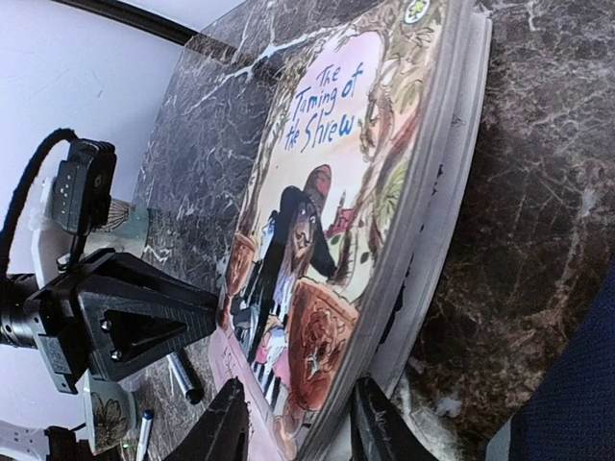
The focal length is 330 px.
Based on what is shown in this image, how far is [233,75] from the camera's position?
0.268 meters

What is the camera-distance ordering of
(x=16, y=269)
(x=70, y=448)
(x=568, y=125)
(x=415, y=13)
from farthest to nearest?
(x=16, y=269), (x=70, y=448), (x=415, y=13), (x=568, y=125)

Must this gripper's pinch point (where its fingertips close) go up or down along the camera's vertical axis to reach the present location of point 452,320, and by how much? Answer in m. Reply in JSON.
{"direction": "up", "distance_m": 0.024}

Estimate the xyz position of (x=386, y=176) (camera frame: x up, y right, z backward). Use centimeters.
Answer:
(1.5, 2.4, -8.7)

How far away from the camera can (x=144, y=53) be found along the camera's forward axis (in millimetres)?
502

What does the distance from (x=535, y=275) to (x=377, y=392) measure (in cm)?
5.6

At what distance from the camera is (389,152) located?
88 millimetres

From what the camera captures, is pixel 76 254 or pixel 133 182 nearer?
pixel 76 254

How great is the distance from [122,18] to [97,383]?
0.575 m

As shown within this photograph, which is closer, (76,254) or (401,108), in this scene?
(401,108)

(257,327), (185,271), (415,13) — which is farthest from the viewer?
(185,271)

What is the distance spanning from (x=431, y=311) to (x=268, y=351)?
0.063 m

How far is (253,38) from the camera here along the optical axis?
0.827 ft

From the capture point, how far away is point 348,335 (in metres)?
0.085

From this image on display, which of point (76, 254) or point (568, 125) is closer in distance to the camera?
point (568, 125)

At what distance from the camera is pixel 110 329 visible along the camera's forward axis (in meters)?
0.166

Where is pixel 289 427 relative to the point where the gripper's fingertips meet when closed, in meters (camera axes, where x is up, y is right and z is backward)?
(-0.013, -0.003, -0.002)

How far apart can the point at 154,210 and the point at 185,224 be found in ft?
0.431

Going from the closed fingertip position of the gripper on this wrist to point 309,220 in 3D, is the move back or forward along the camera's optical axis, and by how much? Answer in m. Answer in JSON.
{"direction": "forward", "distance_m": 0.026}

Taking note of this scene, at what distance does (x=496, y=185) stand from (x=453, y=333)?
48 mm

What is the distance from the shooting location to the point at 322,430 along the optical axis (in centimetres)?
8.8

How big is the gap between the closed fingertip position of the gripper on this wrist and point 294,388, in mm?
6

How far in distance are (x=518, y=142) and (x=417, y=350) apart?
74 mm

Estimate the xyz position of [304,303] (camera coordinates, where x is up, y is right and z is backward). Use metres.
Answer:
(-0.024, 0.002, -0.109)

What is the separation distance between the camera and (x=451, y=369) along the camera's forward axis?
8.9 cm

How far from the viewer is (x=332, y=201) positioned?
0.110 meters

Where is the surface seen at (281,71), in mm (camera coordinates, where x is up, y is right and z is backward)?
(106, -12, -202)
